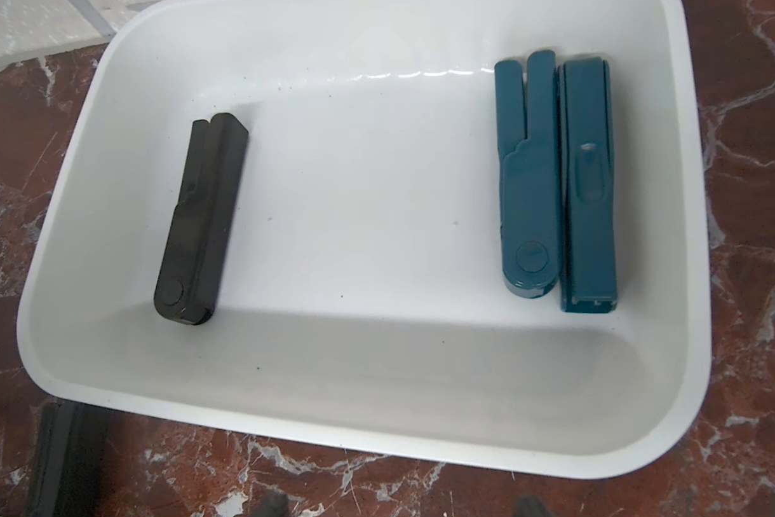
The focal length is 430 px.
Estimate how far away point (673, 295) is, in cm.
18.6
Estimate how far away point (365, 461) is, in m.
0.25
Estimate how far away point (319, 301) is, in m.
0.28
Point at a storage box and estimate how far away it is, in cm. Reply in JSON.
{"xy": [688, 181], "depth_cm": 18.2}
